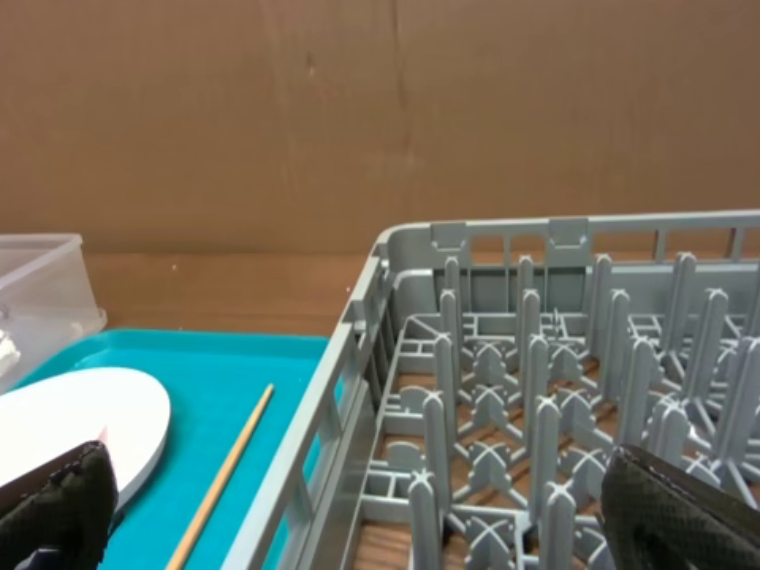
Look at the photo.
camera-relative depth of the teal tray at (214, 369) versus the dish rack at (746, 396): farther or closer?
farther
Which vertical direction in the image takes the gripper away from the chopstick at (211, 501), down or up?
up
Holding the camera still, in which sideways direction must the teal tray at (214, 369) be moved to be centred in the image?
right
